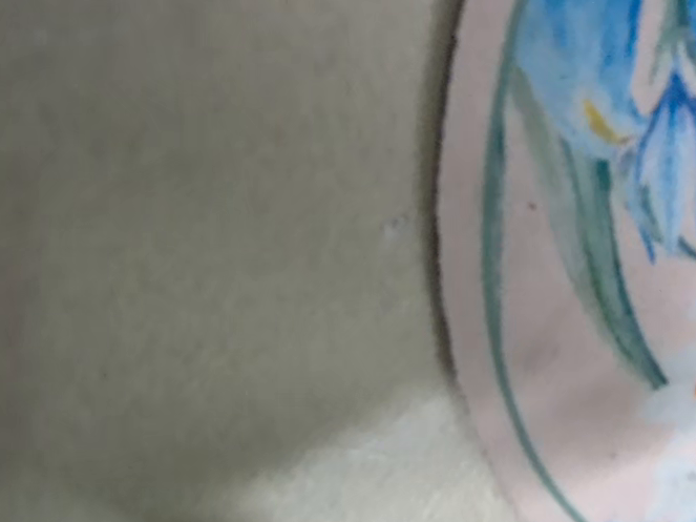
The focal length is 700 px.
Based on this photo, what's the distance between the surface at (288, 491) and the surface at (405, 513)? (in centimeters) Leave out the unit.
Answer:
1.6
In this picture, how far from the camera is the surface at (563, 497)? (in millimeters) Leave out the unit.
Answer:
101
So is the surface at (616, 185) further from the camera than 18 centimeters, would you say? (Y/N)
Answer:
N
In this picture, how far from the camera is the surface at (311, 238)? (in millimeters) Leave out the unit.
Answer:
78
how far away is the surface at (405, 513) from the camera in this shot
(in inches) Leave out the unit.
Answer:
3.8
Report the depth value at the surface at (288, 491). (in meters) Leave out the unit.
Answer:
0.093
